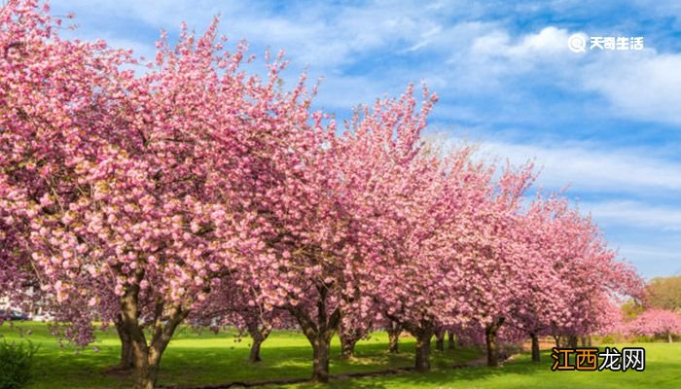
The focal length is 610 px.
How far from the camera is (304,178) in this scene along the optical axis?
2084cm

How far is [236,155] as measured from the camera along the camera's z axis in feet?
67.5

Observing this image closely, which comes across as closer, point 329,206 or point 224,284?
point 329,206

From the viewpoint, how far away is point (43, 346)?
53.4 meters

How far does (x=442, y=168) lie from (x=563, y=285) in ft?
44.8

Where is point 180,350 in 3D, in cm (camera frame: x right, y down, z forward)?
(-1474, 1438, 5653)

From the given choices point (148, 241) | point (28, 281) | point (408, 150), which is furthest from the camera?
point (408, 150)

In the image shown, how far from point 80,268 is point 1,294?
8081 millimetres

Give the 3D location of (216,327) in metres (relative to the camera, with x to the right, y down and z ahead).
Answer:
(-7.35, 7.87, 36.38)

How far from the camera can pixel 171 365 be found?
134 ft

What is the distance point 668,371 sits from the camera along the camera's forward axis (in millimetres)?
40281

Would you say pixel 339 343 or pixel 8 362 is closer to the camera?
pixel 8 362

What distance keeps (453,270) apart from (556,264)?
849 inches

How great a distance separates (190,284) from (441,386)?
704 inches

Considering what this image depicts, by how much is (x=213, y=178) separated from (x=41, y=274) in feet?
19.3

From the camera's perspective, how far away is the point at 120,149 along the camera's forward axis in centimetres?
2031

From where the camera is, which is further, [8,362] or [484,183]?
[484,183]

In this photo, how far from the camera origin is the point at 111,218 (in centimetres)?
1524

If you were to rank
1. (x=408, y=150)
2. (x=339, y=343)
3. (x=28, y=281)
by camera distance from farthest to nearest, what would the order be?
(x=339, y=343), (x=408, y=150), (x=28, y=281)

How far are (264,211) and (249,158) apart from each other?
229 cm

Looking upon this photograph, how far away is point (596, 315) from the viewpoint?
55.2 meters

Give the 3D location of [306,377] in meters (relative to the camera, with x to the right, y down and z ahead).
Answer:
(-2.04, 11.13, 37.25)

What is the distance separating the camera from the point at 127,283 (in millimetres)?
22891
